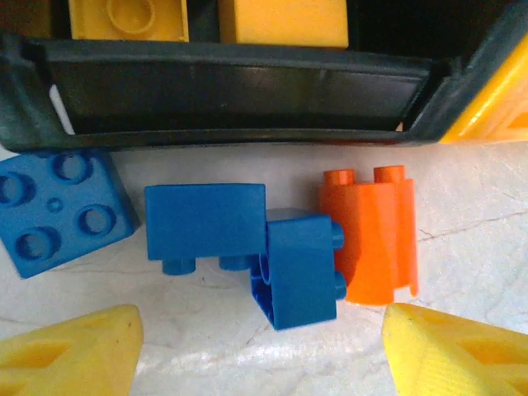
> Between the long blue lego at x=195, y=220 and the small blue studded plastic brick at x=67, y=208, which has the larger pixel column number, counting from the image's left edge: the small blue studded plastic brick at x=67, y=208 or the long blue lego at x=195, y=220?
the long blue lego
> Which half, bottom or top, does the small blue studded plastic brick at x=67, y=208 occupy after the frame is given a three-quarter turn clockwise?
bottom
